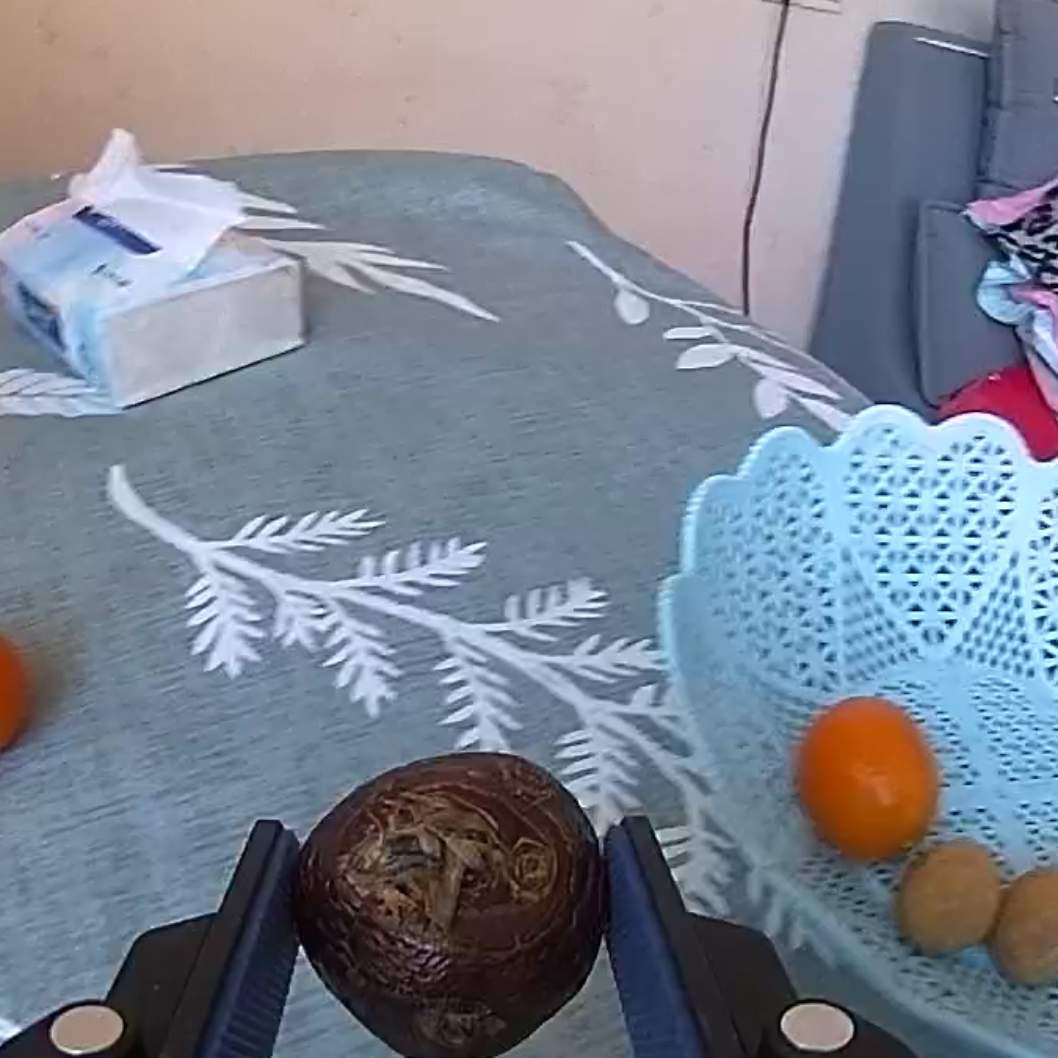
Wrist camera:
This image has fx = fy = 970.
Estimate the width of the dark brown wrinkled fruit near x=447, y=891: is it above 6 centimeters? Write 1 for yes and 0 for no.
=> 0
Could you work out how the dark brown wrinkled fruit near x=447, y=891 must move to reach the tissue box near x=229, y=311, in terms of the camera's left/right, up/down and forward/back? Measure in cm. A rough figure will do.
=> Left: 9 centimeters, up: 15 centimeters, forward: 26 centimeters.
